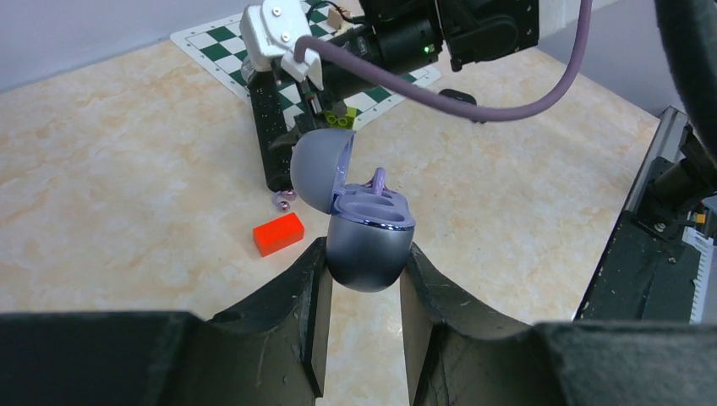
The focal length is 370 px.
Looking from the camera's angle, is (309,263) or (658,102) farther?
(658,102)

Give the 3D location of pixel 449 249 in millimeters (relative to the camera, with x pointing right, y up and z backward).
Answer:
(105, -58, -452)

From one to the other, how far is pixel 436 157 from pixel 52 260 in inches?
18.51

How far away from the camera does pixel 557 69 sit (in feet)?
2.548

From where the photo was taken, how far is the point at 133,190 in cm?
41.3

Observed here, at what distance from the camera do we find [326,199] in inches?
4.36

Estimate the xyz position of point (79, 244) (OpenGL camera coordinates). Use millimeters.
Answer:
(-289, -42, -366)

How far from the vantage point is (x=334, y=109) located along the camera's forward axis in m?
0.359

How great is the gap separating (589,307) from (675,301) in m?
0.130

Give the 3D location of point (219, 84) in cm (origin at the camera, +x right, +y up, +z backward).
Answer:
(-21.6, 17.7, -54.2)

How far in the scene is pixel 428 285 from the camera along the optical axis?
9.5 cm

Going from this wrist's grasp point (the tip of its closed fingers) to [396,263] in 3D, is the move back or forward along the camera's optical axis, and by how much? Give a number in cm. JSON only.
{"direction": "back", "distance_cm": 3.7}

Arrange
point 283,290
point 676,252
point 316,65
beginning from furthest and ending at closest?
point 676,252
point 316,65
point 283,290

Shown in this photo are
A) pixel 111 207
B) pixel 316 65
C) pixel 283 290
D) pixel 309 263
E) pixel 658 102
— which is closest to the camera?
pixel 283 290

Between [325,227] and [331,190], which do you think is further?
[325,227]

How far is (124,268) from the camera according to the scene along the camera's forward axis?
1.186ft

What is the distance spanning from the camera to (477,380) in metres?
0.049

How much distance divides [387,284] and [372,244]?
0.057 ft

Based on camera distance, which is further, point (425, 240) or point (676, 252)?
point (676, 252)

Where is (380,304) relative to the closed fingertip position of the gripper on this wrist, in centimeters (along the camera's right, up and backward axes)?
(1.7, -9.0, -24.4)

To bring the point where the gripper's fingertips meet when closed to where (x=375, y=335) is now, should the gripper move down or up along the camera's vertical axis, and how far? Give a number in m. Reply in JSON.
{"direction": "down", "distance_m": 0.116}

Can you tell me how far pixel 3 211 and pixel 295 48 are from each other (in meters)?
0.360

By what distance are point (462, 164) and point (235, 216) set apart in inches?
12.93

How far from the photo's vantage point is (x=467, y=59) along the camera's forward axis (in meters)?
0.319

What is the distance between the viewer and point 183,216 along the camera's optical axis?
40.7 centimetres

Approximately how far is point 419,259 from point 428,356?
0.052m

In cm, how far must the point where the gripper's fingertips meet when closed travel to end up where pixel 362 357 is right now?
24.8
